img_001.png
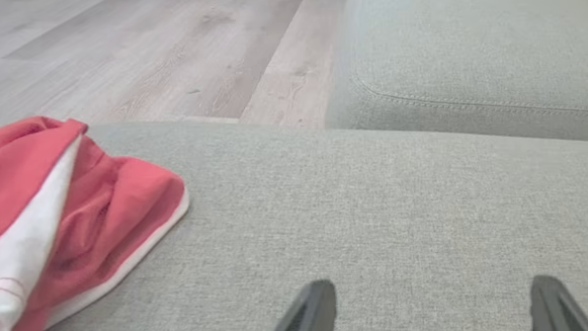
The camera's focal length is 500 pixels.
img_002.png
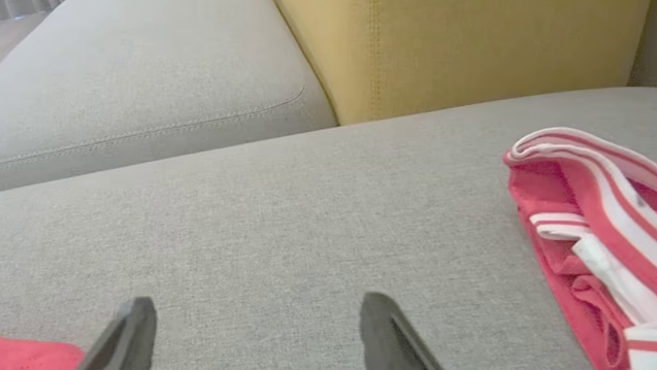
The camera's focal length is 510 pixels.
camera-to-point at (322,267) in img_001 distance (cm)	24.9
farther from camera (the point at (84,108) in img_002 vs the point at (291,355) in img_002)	point at (84,108) in img_002
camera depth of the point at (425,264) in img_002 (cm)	27.7
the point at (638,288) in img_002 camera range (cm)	21.8
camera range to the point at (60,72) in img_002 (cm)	71.9
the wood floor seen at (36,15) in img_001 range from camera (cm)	206.2
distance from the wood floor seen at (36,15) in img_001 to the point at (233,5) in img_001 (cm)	66.9
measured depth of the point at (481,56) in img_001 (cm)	59.8
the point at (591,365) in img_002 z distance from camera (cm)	21.9
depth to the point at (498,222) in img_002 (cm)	30.5
